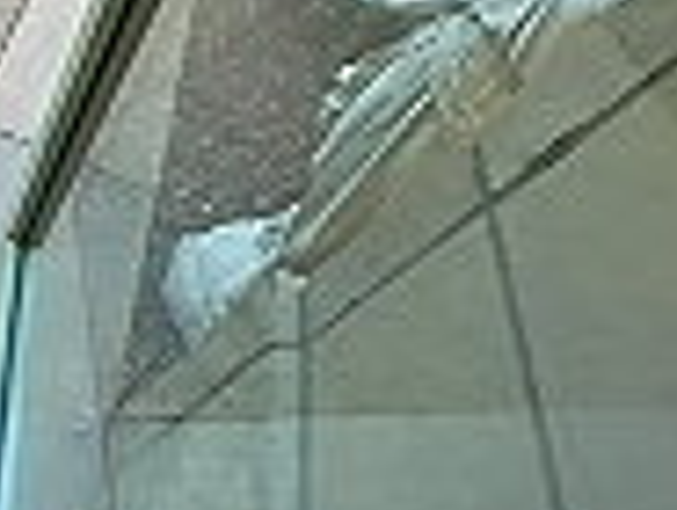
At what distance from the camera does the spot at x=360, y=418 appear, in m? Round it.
about 0.23 m
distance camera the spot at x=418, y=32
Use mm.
about 237 mm
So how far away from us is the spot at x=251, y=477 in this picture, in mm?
about 297 mm
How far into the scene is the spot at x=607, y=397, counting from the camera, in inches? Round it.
about 6 in
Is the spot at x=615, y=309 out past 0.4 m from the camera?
nope
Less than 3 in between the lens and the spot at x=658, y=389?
nope
